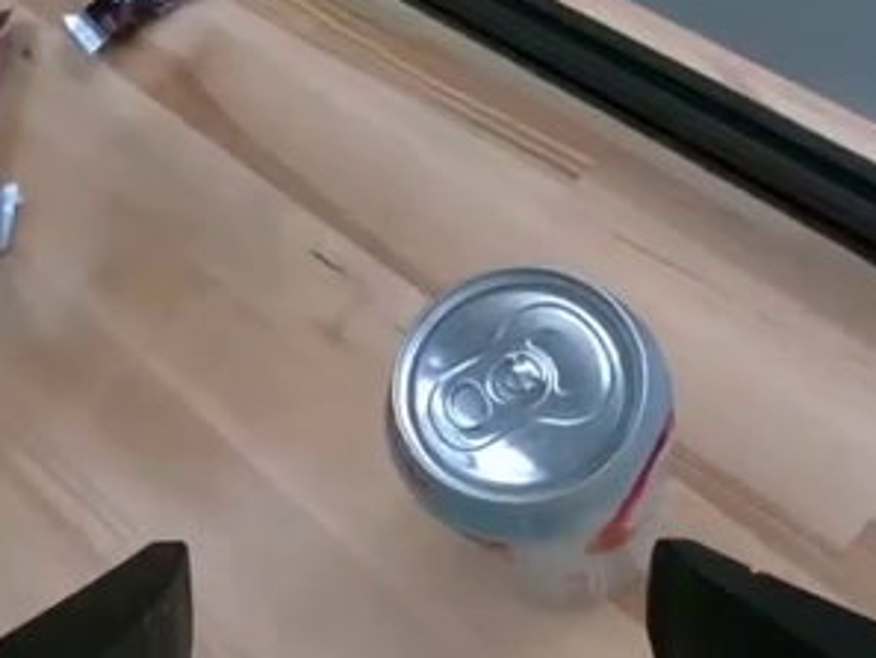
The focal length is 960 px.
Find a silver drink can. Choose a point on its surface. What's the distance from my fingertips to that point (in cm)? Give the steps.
Where the fingertips would meet: pixel (436, 578), depth: about 10.9 cm
Silver drink can: pixel (529, 432), depth: about 20.0 cm
Ahead = object depth - fingertip depth = 20.0 - 10.9 = 9.1 cm
Right of the fingertips: about 2.8 cm
Down from the fingertips: about -1.5 cm
Total distance = sqrt(ahead^2 + right^2 + down^2) = sqrt(9.1^2 + 2.8^2 + (-1.5)^2) = 9.6 cm
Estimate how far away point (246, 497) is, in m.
0.349
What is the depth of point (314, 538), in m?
0.337
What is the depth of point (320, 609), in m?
0.329
